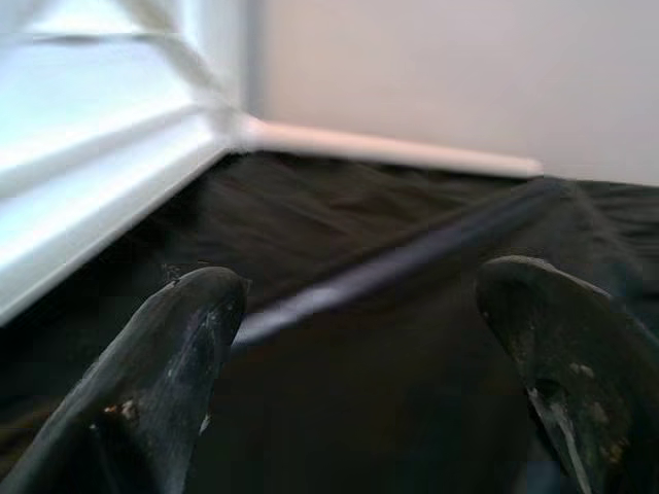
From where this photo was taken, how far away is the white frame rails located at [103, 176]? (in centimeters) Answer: 26.9 centimeters
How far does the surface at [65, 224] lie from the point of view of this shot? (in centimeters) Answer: 23.8 centimeters
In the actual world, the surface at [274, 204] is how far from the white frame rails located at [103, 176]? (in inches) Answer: 6.2 inches
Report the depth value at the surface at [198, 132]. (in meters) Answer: 0.413 meters
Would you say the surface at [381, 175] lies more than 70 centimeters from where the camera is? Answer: no
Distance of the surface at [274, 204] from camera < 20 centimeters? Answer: no
